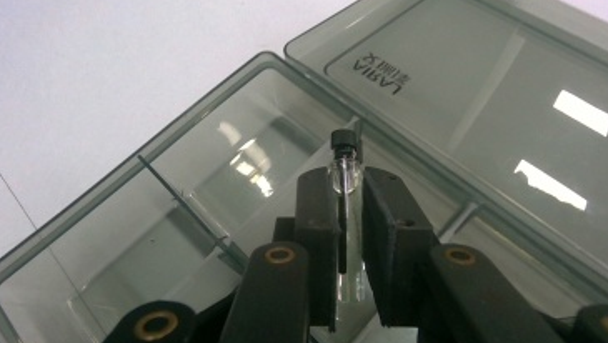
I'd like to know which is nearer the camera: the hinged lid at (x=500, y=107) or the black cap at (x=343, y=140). black cap
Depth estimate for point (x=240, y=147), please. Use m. 0.176
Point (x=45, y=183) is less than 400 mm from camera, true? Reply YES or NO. YES
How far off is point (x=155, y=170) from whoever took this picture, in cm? 12.9
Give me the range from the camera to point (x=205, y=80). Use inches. 7.8
